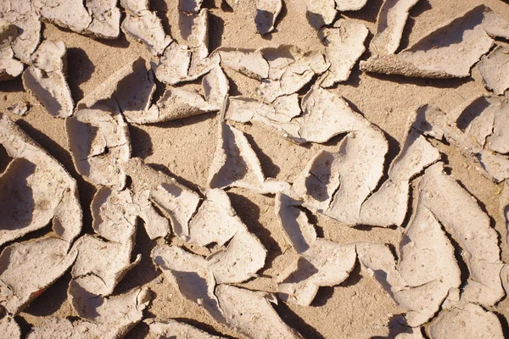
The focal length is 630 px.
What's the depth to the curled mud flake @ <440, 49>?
It's about 44.1 cm away.
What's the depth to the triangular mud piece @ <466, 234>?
It's about 42.1 cm away.
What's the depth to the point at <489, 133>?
It's about 42.8 cm away.
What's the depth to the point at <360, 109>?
It's about 44.8 cm away.
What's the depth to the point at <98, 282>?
It's about 45.5 cm away.
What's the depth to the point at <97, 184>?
It's about 46.4 cm away.
